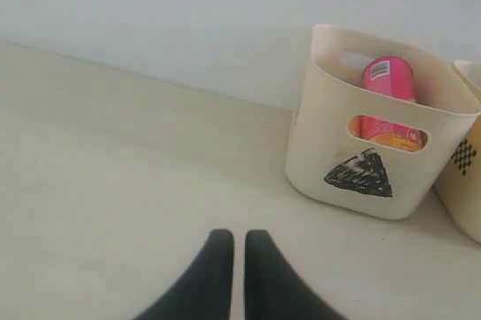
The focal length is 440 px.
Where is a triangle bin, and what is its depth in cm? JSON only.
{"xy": [314, 156], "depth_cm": 46.2}
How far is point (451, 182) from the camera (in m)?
0.527
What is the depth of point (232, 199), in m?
0.458
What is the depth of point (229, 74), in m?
0.672
